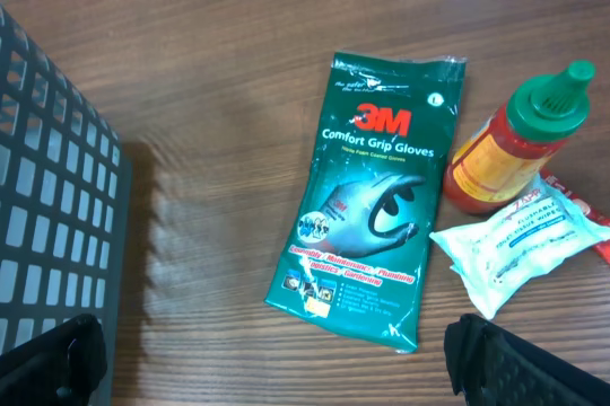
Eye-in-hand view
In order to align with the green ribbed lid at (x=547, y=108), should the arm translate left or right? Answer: Right
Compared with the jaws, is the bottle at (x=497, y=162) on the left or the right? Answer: Right
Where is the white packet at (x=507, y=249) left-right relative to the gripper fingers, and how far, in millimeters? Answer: Right: 189 mm
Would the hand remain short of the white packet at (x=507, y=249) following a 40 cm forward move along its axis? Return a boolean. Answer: False
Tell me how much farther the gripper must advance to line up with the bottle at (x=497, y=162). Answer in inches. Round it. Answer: Roughly 7 in
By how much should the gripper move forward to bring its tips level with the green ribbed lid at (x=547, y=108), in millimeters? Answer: Roughly 145 mm
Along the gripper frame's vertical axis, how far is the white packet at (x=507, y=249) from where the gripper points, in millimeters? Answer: Down: 96 mm
